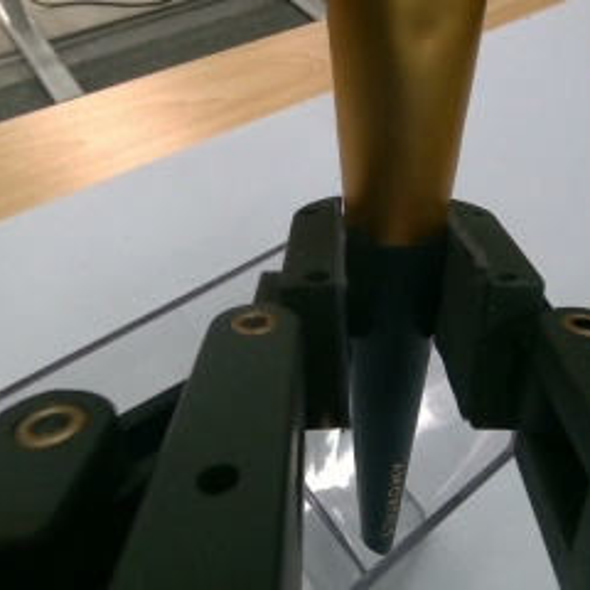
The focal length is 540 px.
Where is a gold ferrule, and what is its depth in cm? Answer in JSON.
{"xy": [404, 43], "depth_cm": 7.6}
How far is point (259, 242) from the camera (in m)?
0.246
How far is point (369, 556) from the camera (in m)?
0.167
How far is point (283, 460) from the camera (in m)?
0.056
